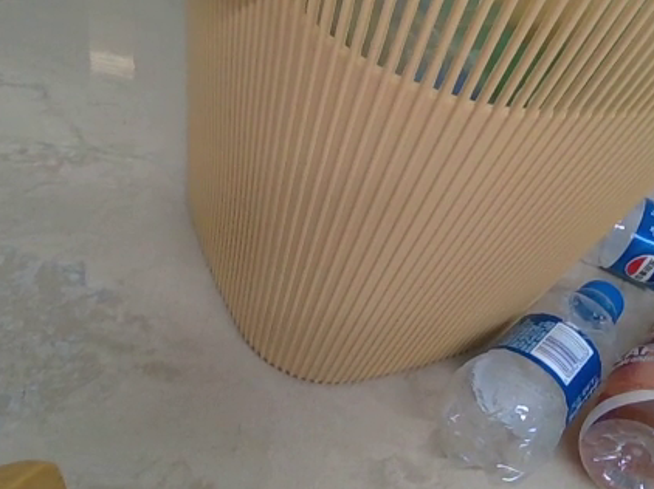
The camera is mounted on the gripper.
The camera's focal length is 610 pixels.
<question>Find the depth of the blue-labelled bottle at (527, 390). Roughly is fine.</question>
<answer>11 in</answer>
<question>Find the depth of the brown bottle at (651, 407). Roughly is fine.</question>
<answer>12 in</answer>
<question>Find the depth of the surface at (346, 225). Roughly is fine.</question>
<answer>9 in</answer>
<question>Find the depth of the bin at (488, 158). Roughly is fine.</question>
<answer>8 in</answer>
